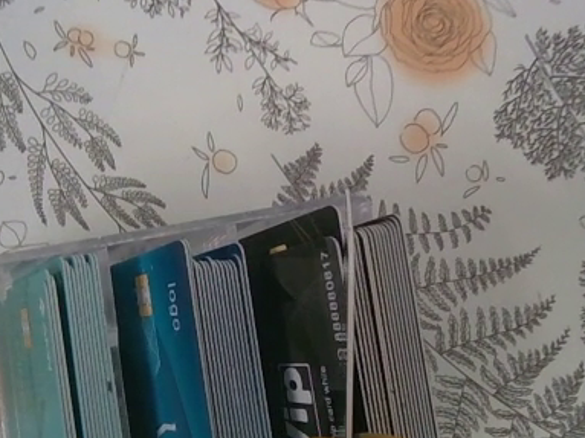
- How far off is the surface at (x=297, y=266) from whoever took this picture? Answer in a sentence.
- The estimated depth of the surface at (x=297, y=266) from the camera is 5.4 inches.
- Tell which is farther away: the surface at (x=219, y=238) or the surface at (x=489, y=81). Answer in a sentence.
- Between the surface at (x=219, y=238) and the surface at (x=489, y=81), the one lying at greater depth is the surface at (x=489, y=81).
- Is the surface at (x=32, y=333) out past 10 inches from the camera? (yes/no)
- no
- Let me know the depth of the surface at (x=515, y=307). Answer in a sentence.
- Looking through the camera, the surface at (x=515, y=307) is about 8.0 inches away.
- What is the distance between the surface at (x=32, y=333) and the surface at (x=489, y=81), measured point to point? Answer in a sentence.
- The distance from the surface at (x=32, y=333) to the surface at (x=489, y=81) is 6.7 inches.
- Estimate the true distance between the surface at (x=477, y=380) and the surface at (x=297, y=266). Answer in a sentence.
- From the surface at (x=477, y=380) to the surface at (x=297, y=266) it is 3.9 inches.
